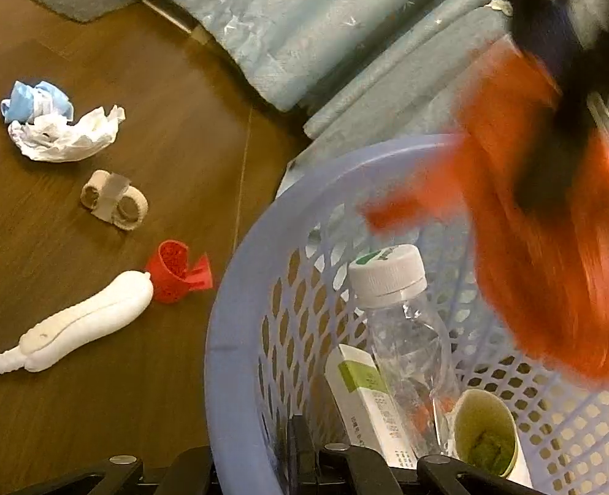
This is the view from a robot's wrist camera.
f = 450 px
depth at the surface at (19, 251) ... 24.0 centimetres
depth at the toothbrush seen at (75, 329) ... 22.7 centimetres
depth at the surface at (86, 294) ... 26.0 centimetres
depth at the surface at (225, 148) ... 52.1 centimetres
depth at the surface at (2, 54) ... 33.1 centimetres
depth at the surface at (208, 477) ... 7.4 centimetres
